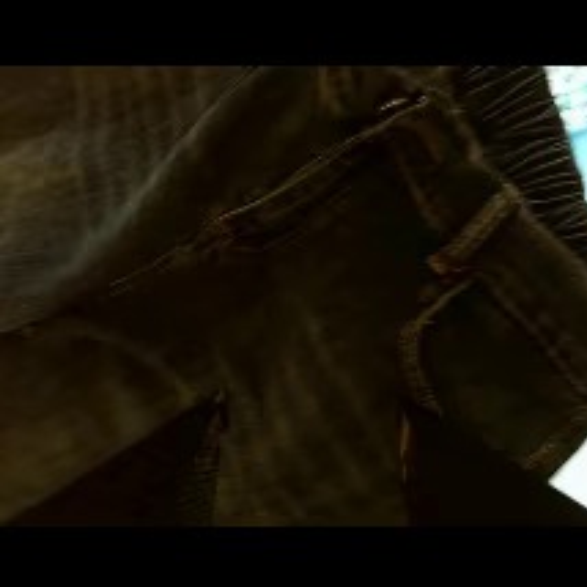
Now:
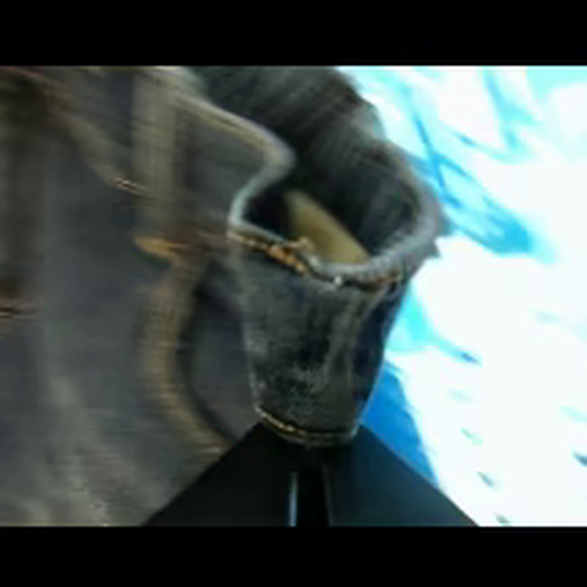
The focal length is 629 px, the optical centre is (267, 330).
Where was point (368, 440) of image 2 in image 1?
on the gripper
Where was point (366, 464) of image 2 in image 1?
on the gripper
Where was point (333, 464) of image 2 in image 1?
on the gripper
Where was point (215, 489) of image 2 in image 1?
on the gripper
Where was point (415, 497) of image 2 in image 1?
on the gripper
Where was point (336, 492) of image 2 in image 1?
on the gripper
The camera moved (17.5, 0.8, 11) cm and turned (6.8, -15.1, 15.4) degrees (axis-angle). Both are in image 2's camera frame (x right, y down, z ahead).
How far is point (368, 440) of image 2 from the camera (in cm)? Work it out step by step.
Same point in image 1: it moves with the camera, so can't triangulate
Estimated depth ~ 13.3 cm
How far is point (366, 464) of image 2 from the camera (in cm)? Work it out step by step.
Same point in image 1: it moves with the camera, so can't triangulate
Estimated depth ~ 12.1 cm
